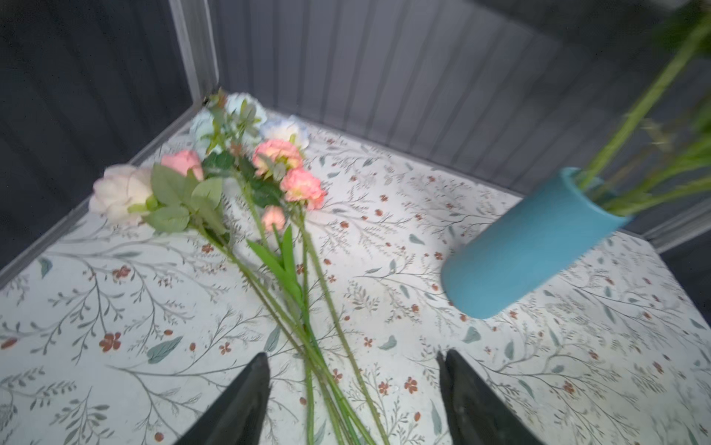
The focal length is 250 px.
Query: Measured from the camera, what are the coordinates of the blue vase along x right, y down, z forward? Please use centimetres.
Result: (20.2, 0.0, 25.0)
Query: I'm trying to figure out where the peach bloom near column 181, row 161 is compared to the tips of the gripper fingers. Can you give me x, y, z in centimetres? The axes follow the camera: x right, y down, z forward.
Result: (-24.5, -13.2, 25.6)
